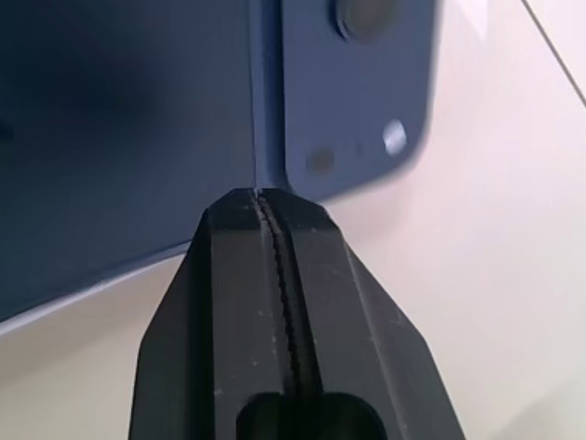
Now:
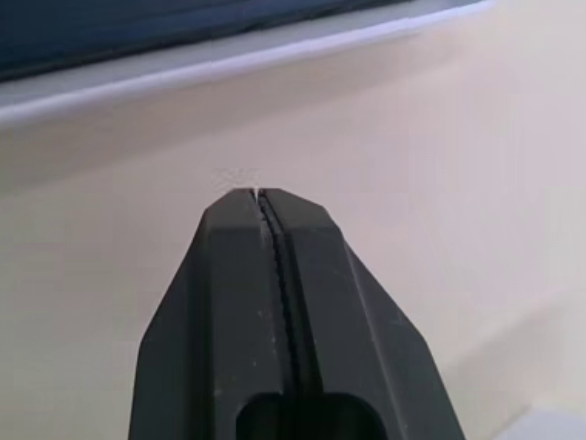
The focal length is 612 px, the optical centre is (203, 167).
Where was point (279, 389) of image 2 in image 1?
on the gripper
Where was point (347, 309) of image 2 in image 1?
on the gripper
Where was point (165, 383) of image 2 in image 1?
on the gripper
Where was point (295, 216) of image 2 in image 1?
on the gripper
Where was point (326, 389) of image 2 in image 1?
on the gripper
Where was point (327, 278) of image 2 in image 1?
on the gripper
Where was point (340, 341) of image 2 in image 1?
on the gripper
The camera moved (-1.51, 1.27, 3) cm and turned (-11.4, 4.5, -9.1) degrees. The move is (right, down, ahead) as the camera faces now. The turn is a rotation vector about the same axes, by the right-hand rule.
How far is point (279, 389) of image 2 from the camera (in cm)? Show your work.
Match in image 1: it moves with the camera, so can't triangulate
Depth by eye ≈ 5.8 cm
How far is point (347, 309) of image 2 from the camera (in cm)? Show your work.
Match in image 1: it moves with the camera, so can't triangulate
Depth by eye ≈ 6.7 cm
